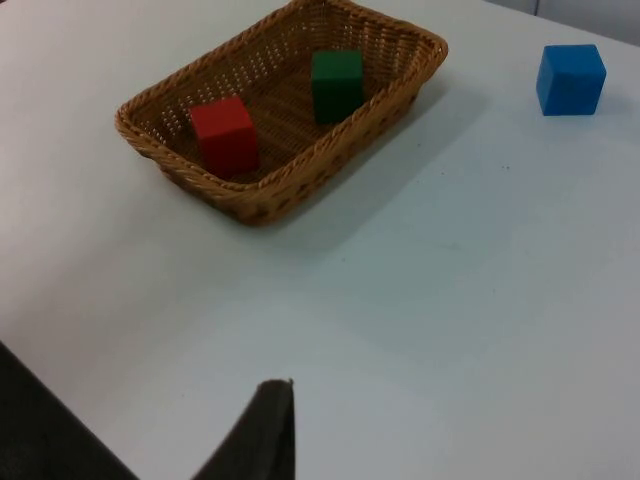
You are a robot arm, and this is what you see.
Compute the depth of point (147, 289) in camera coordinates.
503mm
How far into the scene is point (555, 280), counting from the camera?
479mm
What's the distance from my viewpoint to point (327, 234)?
529mm
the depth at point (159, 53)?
742mm
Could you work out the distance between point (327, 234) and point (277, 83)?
223mm
